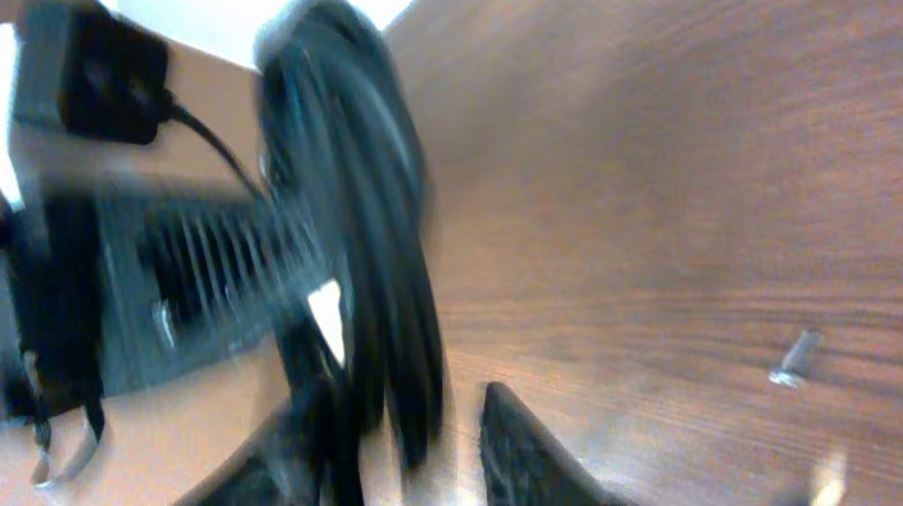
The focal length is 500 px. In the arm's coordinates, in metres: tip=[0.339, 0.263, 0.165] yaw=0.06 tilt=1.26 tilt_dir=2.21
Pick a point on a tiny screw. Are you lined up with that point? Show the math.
Tiny screw: pixel (788, 373)
Going straight down, the gripper lands at: (844, 451)
Error right in the picture ≈ -0.008 m
Error up in the picture ≈ 0.028 m
Picture right, in the arm's axes = (cos(yaw), sin(yaw)) = (cos(0.06), sin(0.06)) = (0.998, 0.060)
Picture up, in the arm's axes = (-sin(yaw), cos(yaw)) = (-0.060, 0.998)
Move = error right × picture right + error up × picture up = -0.008 × (0.998, 0.060) + 0.028 × (-0.060, 0.998) = (-0.010, 0.027) m
Target = tip + move = (0.339, 0.263) + (-0.010, 0.027) = (0.329, 0.290) m
Length of the move = √((-0.010)² + 0.027²) = 0.029 m
Lined up (within 0.02 m)? 0.029 ≥ 0.02, so no
